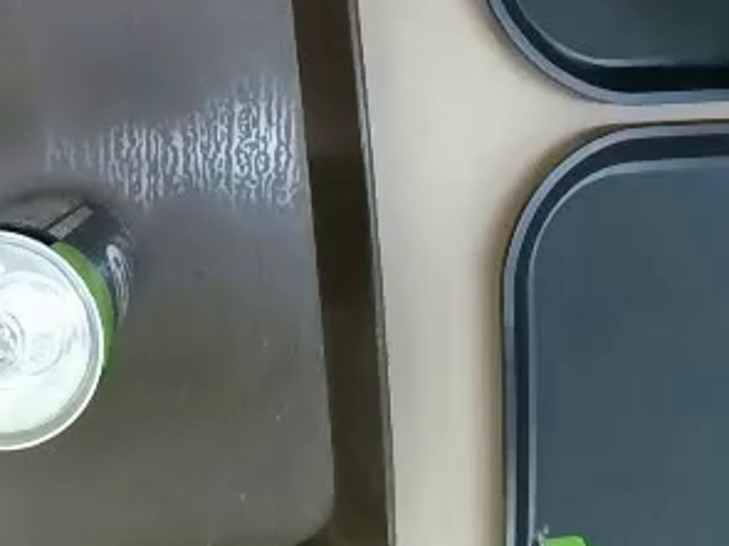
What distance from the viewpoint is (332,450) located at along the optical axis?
0.332 m

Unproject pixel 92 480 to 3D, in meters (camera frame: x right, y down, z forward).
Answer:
(-0.101, 0.078, 0.318)

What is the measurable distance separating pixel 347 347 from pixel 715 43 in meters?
0.189

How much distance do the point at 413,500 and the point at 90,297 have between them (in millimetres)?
195

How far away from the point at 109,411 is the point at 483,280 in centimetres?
14.6

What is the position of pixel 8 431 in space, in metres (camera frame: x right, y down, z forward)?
(-0.080, 0.036, 0.190)

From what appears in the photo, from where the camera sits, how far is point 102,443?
316mm

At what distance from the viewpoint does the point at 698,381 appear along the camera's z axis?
0.357 metres

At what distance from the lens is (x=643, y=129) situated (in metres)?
0.332

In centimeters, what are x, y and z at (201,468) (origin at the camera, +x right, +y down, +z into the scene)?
(-6.0, 7.3, 32.5)

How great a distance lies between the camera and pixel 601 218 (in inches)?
13.23

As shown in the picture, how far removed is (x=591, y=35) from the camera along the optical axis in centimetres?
32.3

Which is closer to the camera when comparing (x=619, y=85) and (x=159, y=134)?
(x=159, y=134)

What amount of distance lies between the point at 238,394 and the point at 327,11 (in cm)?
14.0

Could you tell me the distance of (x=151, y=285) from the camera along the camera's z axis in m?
0.309

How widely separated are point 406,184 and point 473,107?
37mm

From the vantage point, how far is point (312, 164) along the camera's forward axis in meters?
0.311

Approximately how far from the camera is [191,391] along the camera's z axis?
31.9 centimetres

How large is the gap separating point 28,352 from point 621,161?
0.234 m

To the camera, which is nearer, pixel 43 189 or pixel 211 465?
pixel 43 189
